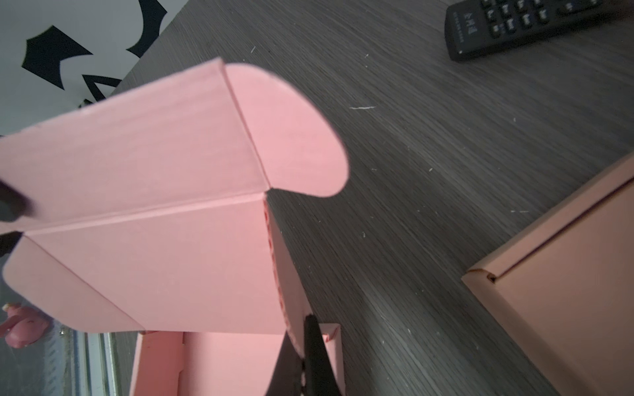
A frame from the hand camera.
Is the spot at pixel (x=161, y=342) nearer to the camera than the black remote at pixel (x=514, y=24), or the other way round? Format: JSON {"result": "black remote at pixel (x=514, y=24)"}
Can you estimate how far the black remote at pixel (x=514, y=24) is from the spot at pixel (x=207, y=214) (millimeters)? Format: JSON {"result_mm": 231}
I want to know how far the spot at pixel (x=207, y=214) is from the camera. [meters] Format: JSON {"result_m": 0.086}
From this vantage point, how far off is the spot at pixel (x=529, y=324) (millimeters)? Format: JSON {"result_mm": 101}
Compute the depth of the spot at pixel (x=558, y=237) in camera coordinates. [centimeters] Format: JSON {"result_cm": 10.5}
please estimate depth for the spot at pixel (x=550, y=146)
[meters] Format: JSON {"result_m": 0.148}
